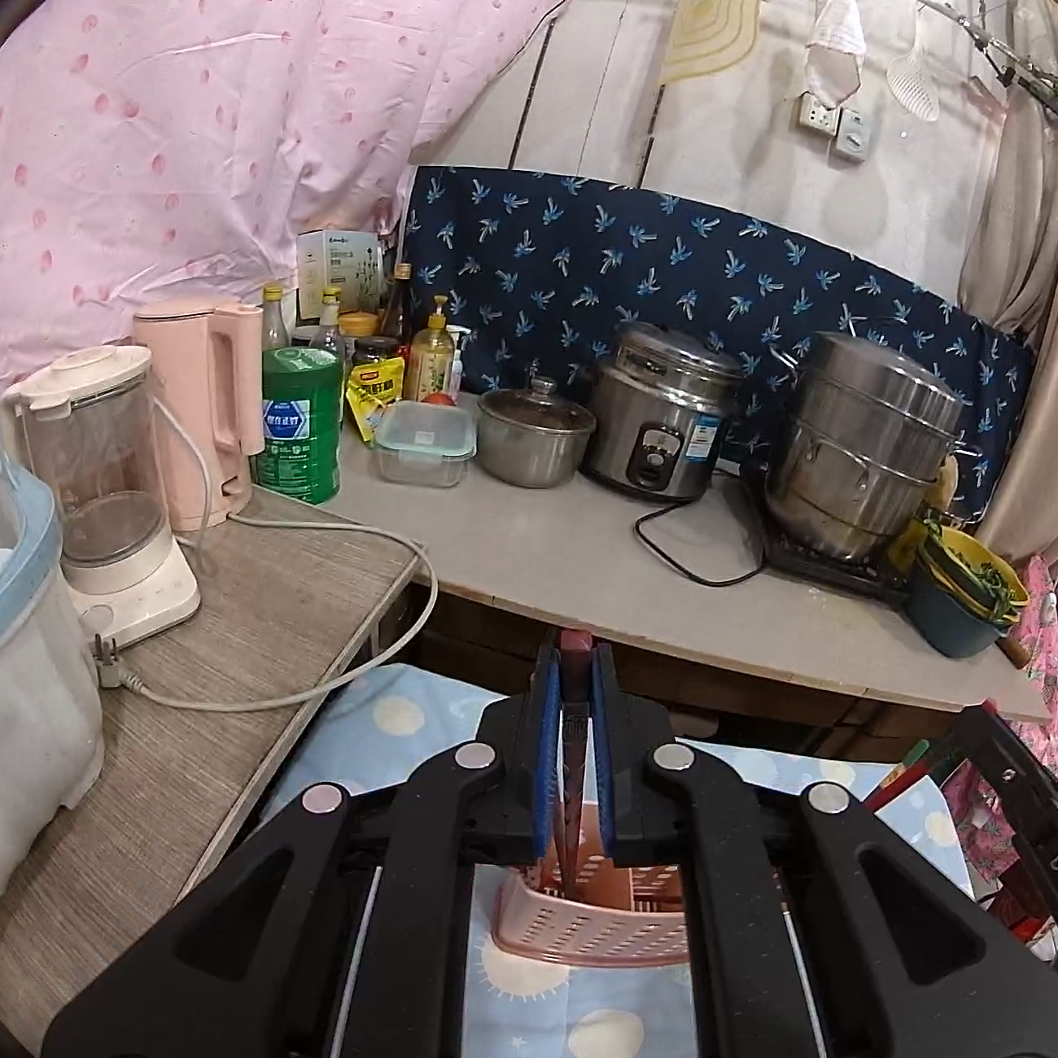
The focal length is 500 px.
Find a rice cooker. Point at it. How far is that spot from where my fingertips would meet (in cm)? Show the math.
Where the fingertips would meet: pixel (574, 658), depth ~ 13.1 cm
Rice cooker: pixel (661, 402), depth ~ 72.0 cm
Forward = object depth - fingertip depth = 72.0 - 13.1 = 58.9 cm
Right of the fingertips ~ 12.8 cm
Down from the fingertips ~ -22.0 cm
Distance = sqrt(forward**2 + right**2 + down**2) = sqrt(58.9**2 + 12.8**2 + (-22.0)**2) = 64.2 cm
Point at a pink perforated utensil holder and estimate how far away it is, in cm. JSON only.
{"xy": [629, 920], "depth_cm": 19.0}
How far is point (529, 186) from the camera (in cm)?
82.1
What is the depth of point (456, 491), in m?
0.705
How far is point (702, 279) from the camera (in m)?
0.860
